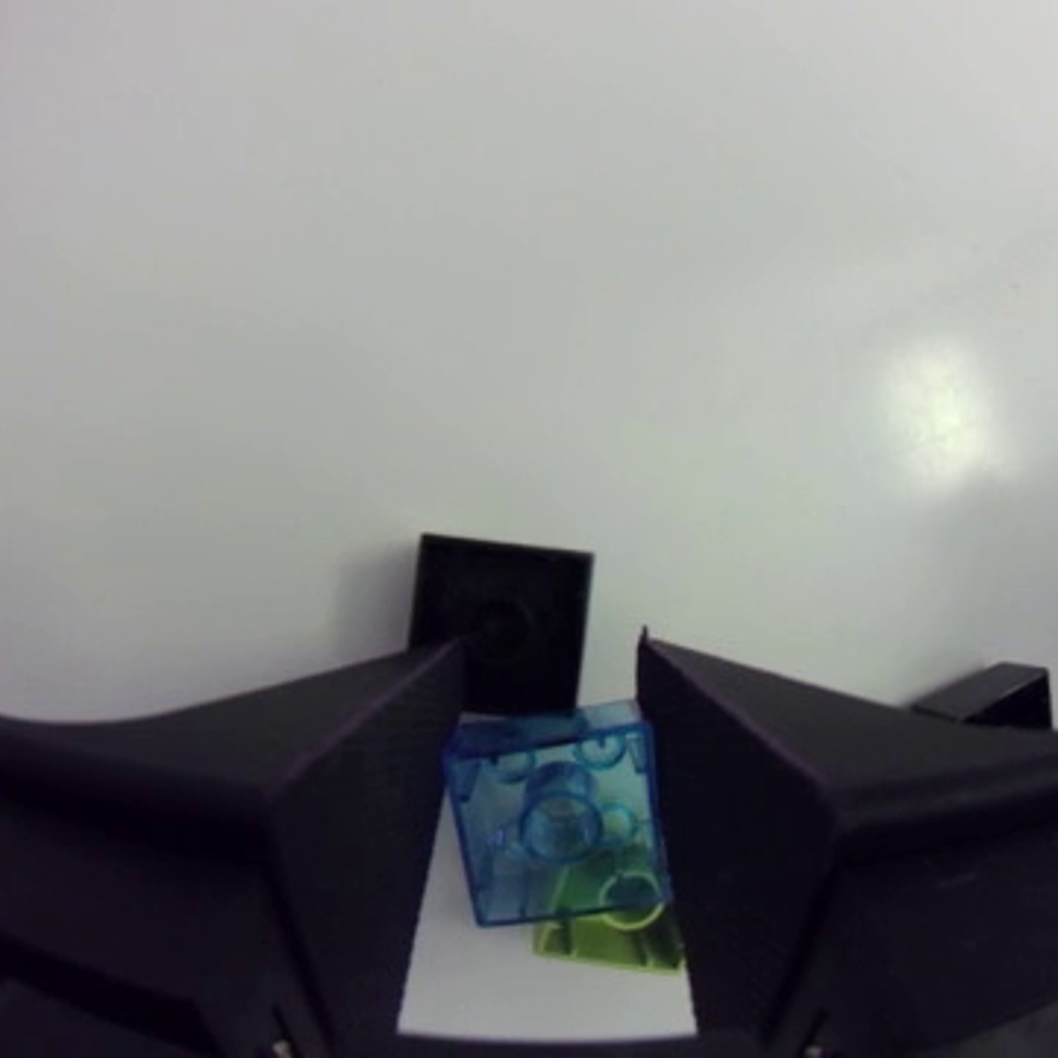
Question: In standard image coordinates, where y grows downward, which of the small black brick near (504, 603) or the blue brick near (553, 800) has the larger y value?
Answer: The blue brick.

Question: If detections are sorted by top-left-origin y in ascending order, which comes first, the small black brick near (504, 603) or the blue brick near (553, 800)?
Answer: The small black brick.

